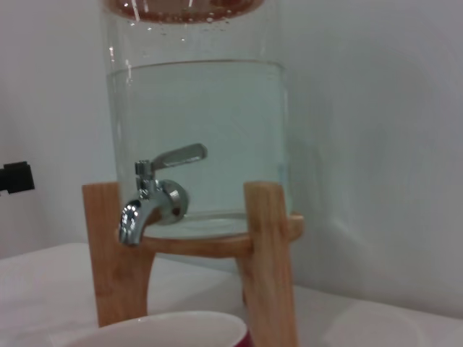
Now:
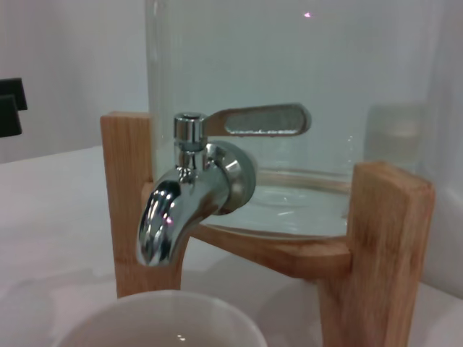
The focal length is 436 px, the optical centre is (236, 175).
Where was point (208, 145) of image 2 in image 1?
[157, 181]
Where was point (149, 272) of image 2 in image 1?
[123, 300]
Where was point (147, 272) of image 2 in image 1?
[121, 300]
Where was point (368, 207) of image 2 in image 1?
[253, 205]
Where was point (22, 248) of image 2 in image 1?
[13, 317]
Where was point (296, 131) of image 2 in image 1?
[199, 157]
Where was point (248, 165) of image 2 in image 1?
[182, 192]
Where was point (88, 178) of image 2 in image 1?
[61, 268]
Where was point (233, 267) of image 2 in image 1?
[189, 306]
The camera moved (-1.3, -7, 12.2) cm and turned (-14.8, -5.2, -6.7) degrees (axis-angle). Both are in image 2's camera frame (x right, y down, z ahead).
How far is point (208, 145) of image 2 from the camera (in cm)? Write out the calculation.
Same point in image 1: (157, 181)
Lens distortion: small
Without the rotation = (157, 181) rotated by (14.8, 5.2, 6.7) degrees = (202, 60)
Disparity in y = 60 - 145 = -85 px
Pixels from centre = 60 - 175 = -115 px
Depth = (focal length · move down - pixels from centre · move ahead) / disparity = (436 · (-7) - (-115) · 12.2) / (-85) = (-3052 - (-1403)) / (-85) = -1649 / (-85) = 19.4 cm
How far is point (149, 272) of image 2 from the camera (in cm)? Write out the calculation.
Same point in image 1: (123, 300)
Lens distortion: small
Without the rotation = (123, 300) rotated by (14.8, 5.2, 6.7) degrees = (161, 172)
Disparity in y = 172 - 272 = -100 px
Pixels from centre = 172 - 175 = -3 px
Depth = (focal length · move down - pixels from centre · move ahead) / disparity = (436 · (-7) - (-3) · 12.2) / (-100) = (-3052 - (-36.6)) / (-100) = -3015.4 / (-100) = 30.2 cm
